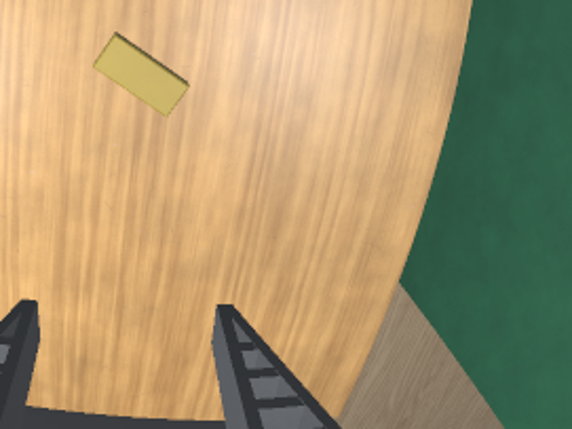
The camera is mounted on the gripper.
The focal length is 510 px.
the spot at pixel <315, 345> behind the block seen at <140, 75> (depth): 18.4 centimetres
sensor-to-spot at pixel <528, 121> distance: 64.3 centimetres
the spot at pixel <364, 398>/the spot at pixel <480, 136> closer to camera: the spot at pixel <480, 136>
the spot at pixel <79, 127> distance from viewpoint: 35.6 centimetres
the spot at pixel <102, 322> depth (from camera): 44.0 centimetres
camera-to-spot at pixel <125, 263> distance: 41.8 centimetres
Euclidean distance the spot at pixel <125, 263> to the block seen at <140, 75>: 16.6 centimetres
